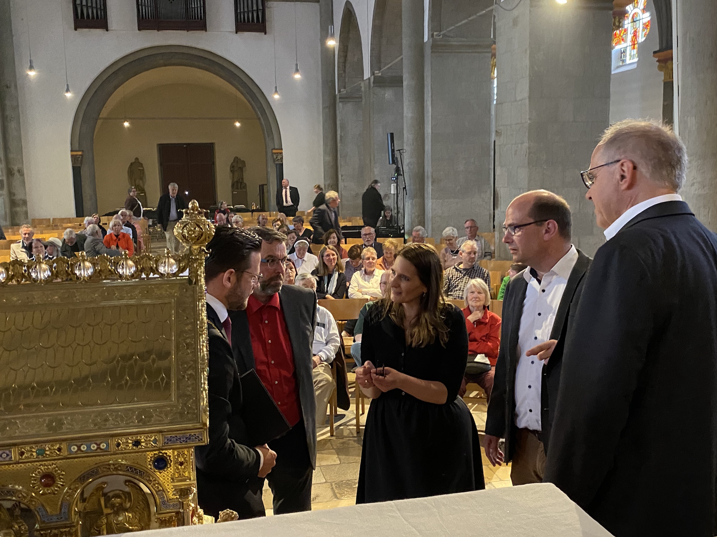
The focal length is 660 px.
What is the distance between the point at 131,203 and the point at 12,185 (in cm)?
613

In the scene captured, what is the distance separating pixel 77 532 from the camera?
4.40ft

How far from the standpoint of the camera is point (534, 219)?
250 centimetres

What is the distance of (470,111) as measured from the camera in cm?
1147

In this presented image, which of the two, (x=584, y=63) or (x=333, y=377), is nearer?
(x=333, y=377)

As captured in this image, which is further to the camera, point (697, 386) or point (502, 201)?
point (502, 201)

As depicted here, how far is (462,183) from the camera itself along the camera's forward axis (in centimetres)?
1167

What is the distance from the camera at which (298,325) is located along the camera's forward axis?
273cm

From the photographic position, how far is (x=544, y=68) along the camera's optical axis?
711cm

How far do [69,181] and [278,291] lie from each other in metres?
18.2

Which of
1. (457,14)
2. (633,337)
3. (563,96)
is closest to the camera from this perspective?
(633,337)

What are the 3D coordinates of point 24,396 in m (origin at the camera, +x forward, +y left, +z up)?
(1.36, 0.69, -0.26)

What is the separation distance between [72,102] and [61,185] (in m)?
2.35

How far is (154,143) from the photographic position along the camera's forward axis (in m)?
26.6

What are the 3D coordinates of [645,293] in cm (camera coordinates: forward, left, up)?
(158, -69, -6)

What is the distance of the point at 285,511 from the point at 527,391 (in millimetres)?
1100

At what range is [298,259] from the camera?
7.89 metres

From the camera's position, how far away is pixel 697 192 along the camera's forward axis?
5320 millimetres

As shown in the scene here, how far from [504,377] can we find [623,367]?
3.63ft

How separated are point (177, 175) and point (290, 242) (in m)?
18.9

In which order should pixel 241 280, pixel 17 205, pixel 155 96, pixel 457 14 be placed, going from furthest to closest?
pixel 155 96 > pixel 17 205 > pixel 457 14 > pixel 241 280

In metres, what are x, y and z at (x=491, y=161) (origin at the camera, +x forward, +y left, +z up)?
(11.99, -2.42, 1.95)
